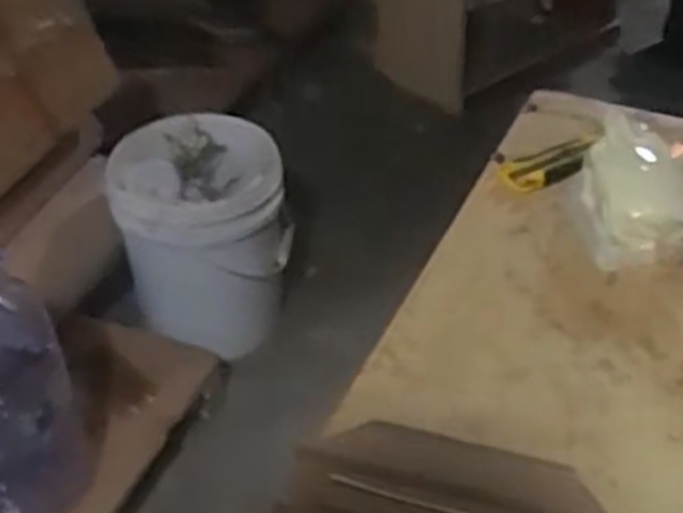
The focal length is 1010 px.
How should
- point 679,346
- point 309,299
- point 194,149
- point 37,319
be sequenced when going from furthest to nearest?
1. point 309,299
2. point 194,149
3. point 37,319
4. point 679,346

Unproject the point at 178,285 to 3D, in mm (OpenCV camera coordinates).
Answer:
(-272, 49, 1706)

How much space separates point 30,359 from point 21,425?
20.9cm

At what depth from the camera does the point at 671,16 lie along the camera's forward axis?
260.6 cm

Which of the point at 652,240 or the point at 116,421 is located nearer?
the point at 652,240

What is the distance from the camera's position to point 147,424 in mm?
1616

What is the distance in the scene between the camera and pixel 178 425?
5.371 feet

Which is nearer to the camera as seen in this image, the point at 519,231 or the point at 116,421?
the point at 519,231

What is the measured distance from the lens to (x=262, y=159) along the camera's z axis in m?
1.675

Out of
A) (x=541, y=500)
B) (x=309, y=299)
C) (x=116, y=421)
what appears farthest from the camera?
(x=309, y=299)

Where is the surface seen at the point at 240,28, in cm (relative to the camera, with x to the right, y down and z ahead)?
(-23.5, -53.0, 234.9)

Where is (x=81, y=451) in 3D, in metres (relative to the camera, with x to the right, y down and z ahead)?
(-0.394, 0.297, 1.565)

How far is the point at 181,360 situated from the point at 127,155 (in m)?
0.394

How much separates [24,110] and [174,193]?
25.7 centimetres

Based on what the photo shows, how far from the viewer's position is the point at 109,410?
5.261ft

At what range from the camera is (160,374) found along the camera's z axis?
1.699 m

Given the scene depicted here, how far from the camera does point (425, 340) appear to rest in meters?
0.799

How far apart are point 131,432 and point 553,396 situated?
3.243 ft

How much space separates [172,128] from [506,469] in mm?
1233

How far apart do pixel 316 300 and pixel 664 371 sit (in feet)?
4.413

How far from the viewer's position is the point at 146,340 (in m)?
1.734

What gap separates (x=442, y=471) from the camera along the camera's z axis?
68.7 centimetres

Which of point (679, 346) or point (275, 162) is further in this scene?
point (275, 162)
